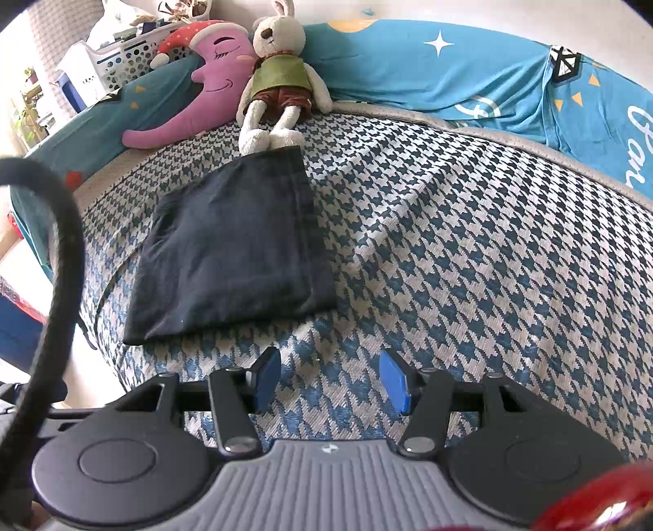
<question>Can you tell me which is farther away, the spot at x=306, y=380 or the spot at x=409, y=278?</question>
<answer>The spot at x=409, y=278.</answer>
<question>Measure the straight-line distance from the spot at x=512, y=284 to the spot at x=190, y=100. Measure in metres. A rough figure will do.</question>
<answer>0.69 m.</answer>
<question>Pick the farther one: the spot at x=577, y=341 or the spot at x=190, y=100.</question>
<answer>The spot at x=190, y=100.</answer>
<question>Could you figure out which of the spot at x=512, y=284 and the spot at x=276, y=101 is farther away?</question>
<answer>The spot at x=276, y=101.</answer>
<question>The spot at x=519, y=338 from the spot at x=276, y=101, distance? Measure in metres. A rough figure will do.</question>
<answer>0.47 m.</answer>
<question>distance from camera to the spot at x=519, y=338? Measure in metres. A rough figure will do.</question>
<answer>0.20 m.</answer>
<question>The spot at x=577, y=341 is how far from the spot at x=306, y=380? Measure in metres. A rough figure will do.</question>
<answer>0.22 m.</answer>
